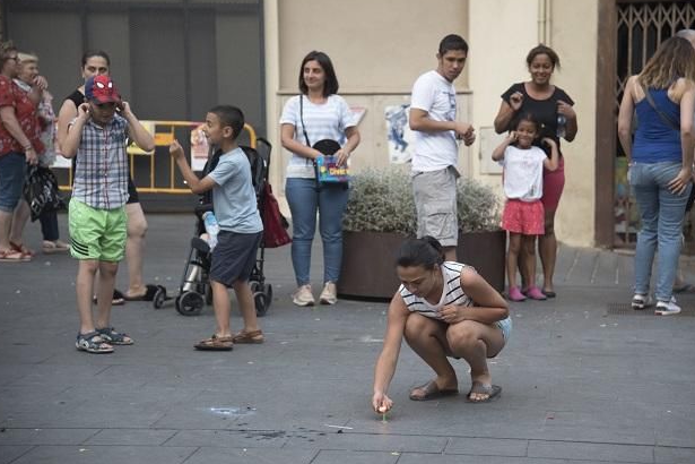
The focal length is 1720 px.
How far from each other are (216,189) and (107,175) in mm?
662

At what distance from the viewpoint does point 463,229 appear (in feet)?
41.0

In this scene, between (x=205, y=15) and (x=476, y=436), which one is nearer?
(x=476, y=436)

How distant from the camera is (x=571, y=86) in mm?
16300

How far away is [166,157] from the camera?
18.6 meters

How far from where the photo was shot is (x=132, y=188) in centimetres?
1248

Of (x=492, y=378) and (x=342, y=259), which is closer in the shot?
(x=492, y=378)

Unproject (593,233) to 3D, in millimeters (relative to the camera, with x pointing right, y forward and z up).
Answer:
(2371, 16543, -16)

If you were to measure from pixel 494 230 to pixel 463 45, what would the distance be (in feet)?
5.30

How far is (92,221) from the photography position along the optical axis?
10.3 meters

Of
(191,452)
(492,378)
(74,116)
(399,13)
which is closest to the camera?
(191,452)

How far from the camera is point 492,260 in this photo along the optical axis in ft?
41.2

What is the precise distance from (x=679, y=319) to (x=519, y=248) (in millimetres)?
1525

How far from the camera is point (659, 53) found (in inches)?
464

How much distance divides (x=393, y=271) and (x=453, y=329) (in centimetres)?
408

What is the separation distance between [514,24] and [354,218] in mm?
4829

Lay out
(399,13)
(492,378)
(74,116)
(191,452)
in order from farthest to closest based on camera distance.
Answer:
(399,13), (74,116), (492,378), (191,452)

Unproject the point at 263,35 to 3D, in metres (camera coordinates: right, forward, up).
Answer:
(-0.88, 18.01, 2.05)

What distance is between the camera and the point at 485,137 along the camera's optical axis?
17239 mm

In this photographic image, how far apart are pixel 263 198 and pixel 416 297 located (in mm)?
3708

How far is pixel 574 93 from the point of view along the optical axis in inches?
641

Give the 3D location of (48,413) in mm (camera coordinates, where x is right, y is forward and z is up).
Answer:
(-1467, 8427, -888)

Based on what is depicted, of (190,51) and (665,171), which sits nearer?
(665,171)
